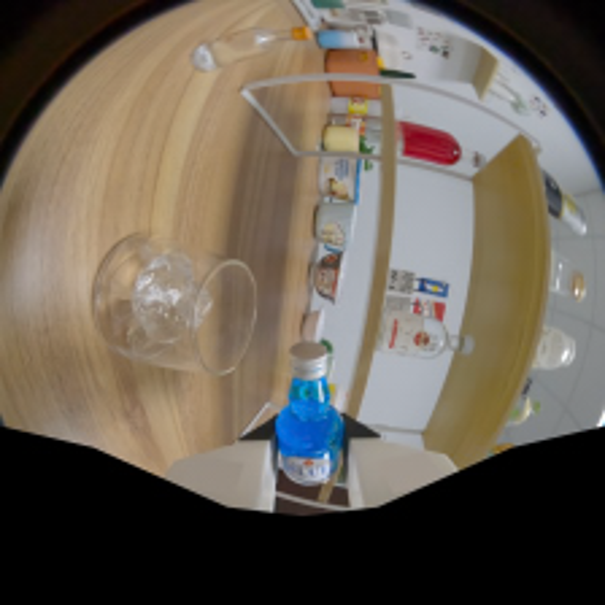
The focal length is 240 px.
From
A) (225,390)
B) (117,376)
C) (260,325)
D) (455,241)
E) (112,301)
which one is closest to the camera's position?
(112,301)

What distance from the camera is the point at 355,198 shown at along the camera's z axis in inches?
20.94

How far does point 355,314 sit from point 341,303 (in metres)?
0.150

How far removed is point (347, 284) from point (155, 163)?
6.350 ft

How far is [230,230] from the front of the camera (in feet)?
0.778

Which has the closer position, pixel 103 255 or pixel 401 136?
pixel 103 255

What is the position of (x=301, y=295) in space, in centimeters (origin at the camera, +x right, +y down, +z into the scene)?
(-0.4, -2.0, 57.2)

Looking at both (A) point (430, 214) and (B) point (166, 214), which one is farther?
(A) point (430, 214)

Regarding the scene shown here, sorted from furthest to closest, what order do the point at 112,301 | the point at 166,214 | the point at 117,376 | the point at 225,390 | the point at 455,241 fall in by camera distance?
the point at 455,241 > the point at 225,390 > the point at 166,214 > the point at 117,376 > the point at 112,301

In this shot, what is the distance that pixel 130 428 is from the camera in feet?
0.415

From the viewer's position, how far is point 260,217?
29.6 cm

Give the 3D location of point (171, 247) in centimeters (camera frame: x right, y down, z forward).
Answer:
(-7.2, -3.2, 11.3)

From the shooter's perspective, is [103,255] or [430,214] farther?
[430,214]

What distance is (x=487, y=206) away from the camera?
0.237 m

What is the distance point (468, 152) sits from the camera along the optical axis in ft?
0.482

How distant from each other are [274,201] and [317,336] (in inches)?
15.92

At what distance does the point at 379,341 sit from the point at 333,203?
462 millimetres

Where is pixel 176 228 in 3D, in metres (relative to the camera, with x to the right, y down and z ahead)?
(-0.099, -0.060, 0.160)

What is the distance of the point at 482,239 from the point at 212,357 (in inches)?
14.65

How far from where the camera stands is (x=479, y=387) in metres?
0.220

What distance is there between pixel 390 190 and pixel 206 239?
0.163m

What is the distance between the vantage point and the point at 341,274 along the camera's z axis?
558 mm

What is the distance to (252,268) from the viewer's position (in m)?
0.305
